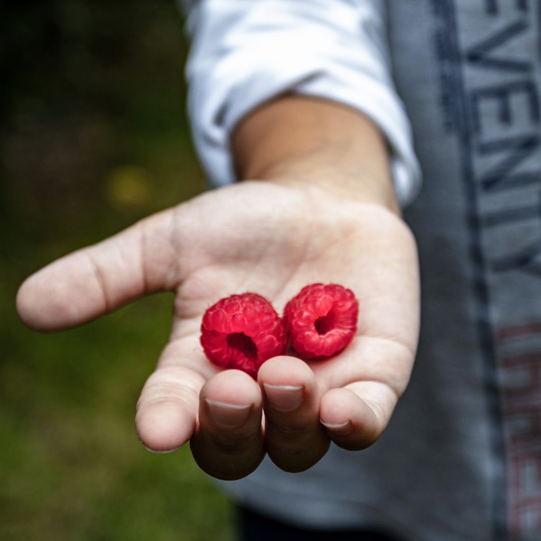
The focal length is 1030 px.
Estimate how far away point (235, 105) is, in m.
0.285
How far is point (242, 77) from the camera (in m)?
0.280
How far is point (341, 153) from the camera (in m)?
0.277
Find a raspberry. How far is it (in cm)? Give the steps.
Position in the image: (243, 333)
Edge pixels: (202, 334), (285, 331)
Size in pixels = √((285 - 202)² + (334 - 331)²) = 83 px
True size ≈ 2.0 cm
Distance = focal length × true size / size in pixels = 1030 × 2.0 / 83 = 24.8 cm
